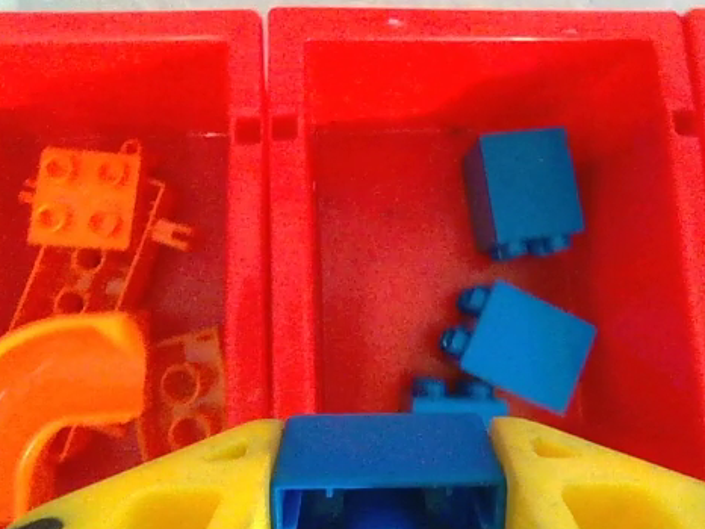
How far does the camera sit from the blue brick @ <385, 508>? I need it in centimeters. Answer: It's 8.0 centimeters away.
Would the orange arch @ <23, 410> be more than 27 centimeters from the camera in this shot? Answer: No
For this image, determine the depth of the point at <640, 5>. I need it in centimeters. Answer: The point at <640, 5> sits about 24.6 centimeters away.
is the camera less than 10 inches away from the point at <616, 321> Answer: Yes
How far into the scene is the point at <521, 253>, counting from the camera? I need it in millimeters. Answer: It's 206 millimeters away.
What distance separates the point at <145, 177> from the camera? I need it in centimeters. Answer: Depth: 20.5 centimeters.
